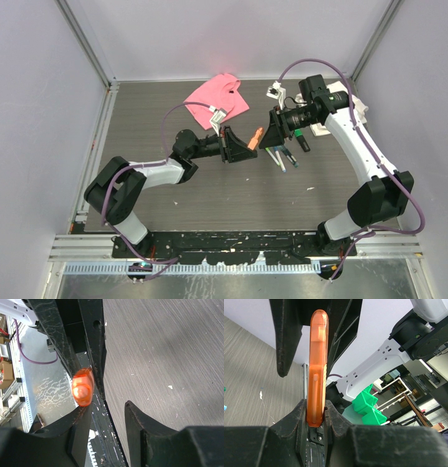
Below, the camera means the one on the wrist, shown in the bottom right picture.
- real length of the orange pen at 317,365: 0.08 metres
